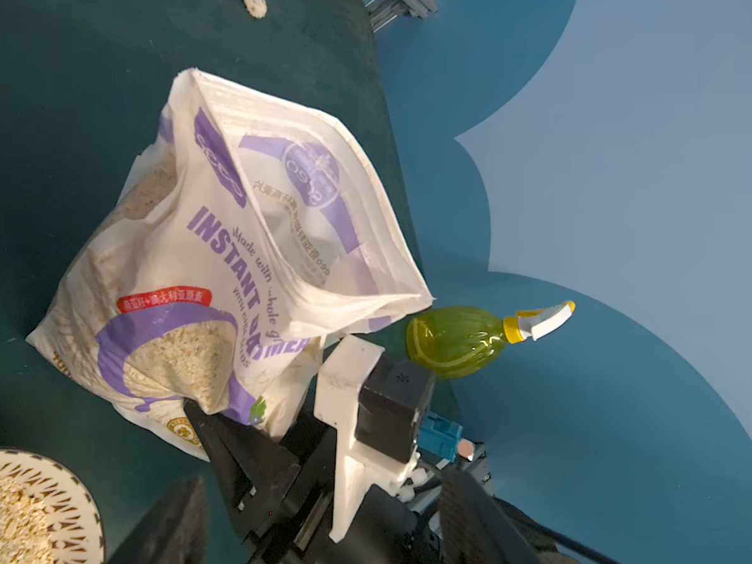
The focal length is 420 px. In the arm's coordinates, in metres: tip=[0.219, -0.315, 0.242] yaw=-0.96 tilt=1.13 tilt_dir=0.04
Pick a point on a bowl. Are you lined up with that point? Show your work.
Bowl: pixel (36, 471)
Where the gripper would land if lowered straight down: (45, 449)
Offset right in the image ~ -0.001 m
Offset up in the image ~ -0.009 m
Image right, in the arm's axes = (cos(yaw), sin(yaw)) = (cos(-0.96), sin(-0.96)) = (0.574, -0.819)
Image up, in the arm's axes = (-sin(yaw), cos(yaw)) = (0.819, 0.574)
Move = offset right * image right + offset up * image up = -0.001 * (0.574, -0.819) + (-0.009) * (0.819, 0.574) = (-0.008, -0.004) m
Target = tip + move = (0.219, -0.315) + (-0.008, -0.004) = (0.211, -0.319) m
Distance to move = sqrt((-0.008)**2 + (-0.004)**2) = 0.009 m
Lined up (within 0.02 m)? 0.009 < 0.02, so yes
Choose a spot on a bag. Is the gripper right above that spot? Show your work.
Bag: pixel (225, 250)
Where the gripper would land if lowered straight down: (45, 449)
Offset right in the image ~ 0.007 m
Offset up in the image ~ 0.067 m
Image right, in the arm's axes = (cos(yaw), sin(yaw)) = (cos(-0.96), sin(-0.96)) = (0.574, -0.819)
Image up, in the arm's axes = (-sin(yaw), cos(yaw)) = (0.819, 0.574)
Move = offset right * image right + offset up * image up = 0.007 * (0.574, -0.819) + 0.067 * (0.819, 0.574) = (0.059, 0.033) m
Target = tip + move = (0.219, -0.315) + (0.059, 0.033) = (0.278, -0.282) m
Distance to move = sqrt(0.059**2 + 0.033**2) = 0.068 m
Lined up (within 0.02 m)? 0.068 >= 0.02, so no
